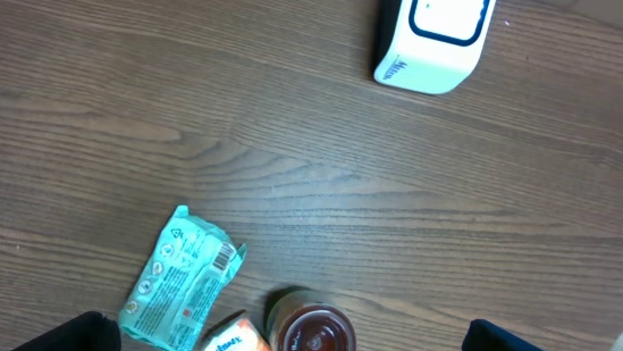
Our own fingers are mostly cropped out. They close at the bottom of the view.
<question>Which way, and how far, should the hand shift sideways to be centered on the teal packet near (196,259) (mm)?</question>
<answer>With respect to the gripper tips, the lateral displacement of the teal packet near (196,259) is 82 millimeters to the left.</answer>
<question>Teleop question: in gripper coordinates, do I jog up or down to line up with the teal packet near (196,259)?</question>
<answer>In gripper coordinates, pointing straight at the teal packet near (196,259) requires the gripper to move down.</answer>
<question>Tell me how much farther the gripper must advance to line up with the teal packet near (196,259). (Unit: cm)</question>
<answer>In the gripper's forward direction, the gap from the tips to the teal packet near (196,259) measures 20.8 centimeters.</answer>
